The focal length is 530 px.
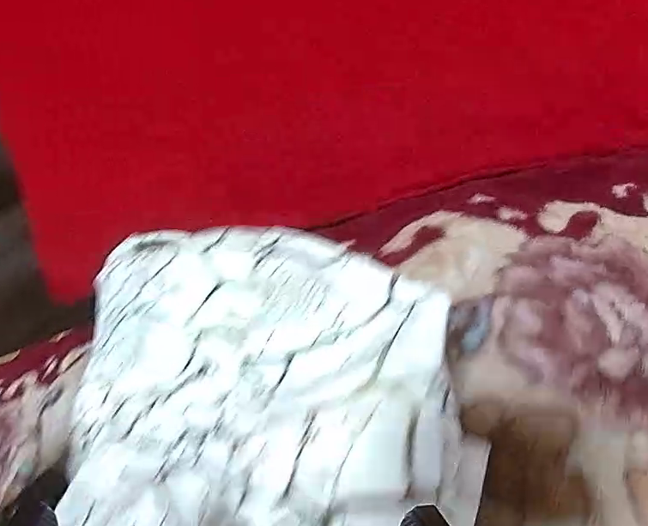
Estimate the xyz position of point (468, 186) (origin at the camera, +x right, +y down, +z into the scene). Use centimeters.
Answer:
(11.2, -6.1, 39.2)

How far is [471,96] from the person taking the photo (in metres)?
0.380

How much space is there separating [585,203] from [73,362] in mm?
456

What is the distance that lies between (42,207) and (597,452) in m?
0.518

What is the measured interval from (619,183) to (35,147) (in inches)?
20.61

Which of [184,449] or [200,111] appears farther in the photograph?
[200,111]

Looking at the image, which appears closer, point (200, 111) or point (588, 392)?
point (588, 392)

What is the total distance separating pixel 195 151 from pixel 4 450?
32.6 centimetres

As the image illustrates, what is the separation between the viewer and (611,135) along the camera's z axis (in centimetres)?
36.5

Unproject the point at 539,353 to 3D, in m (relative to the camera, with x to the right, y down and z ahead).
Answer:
(0.117, 0.044, 0.260)

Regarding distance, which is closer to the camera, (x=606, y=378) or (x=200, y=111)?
(x=606, y=378)

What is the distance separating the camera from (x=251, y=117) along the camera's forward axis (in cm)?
42.0

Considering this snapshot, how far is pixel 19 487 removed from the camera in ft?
1.150

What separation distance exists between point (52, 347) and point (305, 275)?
0.378 meters

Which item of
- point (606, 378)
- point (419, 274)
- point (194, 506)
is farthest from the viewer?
point (419, 274)

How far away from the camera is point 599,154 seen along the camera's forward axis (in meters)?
0.372

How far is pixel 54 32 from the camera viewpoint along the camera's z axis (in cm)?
43.5

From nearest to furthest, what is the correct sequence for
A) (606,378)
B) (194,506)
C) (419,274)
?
(194,506) → (606,378) → (419,274)

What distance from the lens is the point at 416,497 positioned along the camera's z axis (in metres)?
0.158

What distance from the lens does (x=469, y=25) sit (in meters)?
0.364

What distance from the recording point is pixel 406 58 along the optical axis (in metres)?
0.382

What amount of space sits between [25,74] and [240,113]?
0.244m

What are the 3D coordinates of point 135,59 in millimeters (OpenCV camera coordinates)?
(-159, -189, 425)
